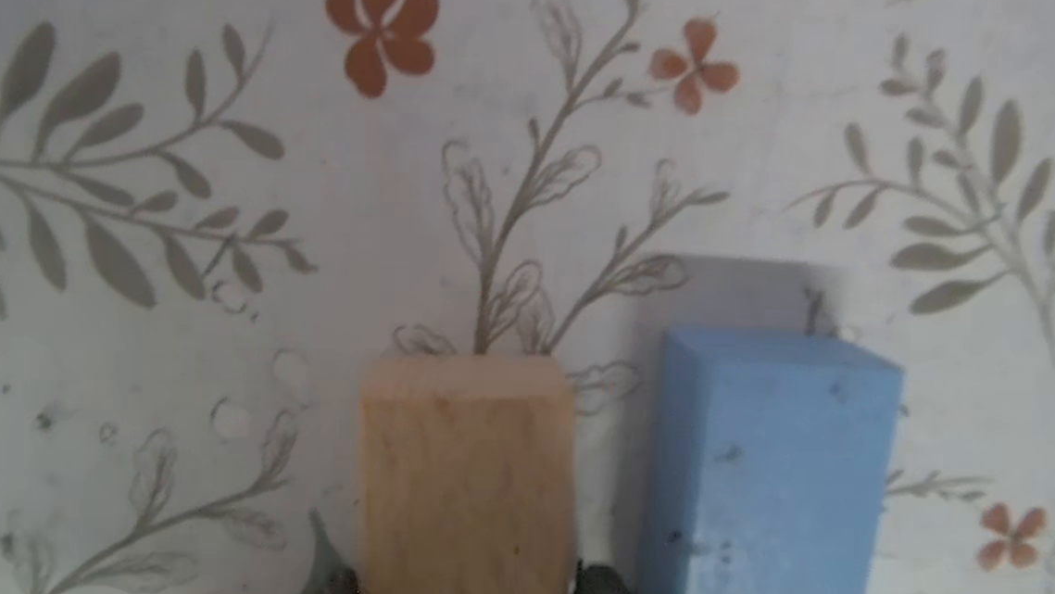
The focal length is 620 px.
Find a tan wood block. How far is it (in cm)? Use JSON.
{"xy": [469, 487], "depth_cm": 8.1}
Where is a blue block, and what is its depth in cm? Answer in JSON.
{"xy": [778, 410], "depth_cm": 8.5}
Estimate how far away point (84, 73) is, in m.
0.088
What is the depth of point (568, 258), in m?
0.095
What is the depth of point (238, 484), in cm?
9.9
